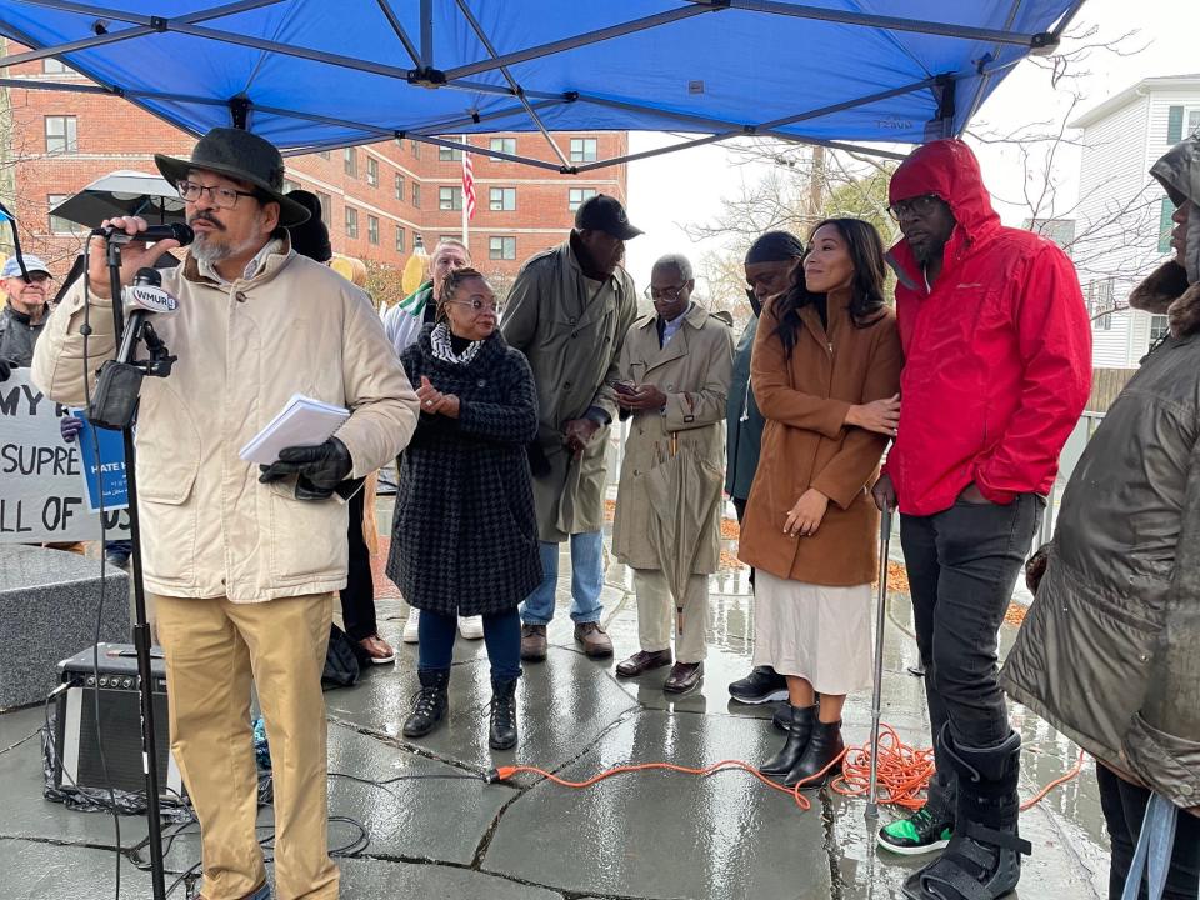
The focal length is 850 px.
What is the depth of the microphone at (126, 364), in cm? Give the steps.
Edge pixels: (157, 270), (106, 430)
Physical size across the view ≈ 39.9 cm
Size in the image = √((157 − 106)² + (430 − 270)²) = 168 px
Depth = focal length × physical size / size in the image = 850 × 39.9 / 168 = 201.9 cm
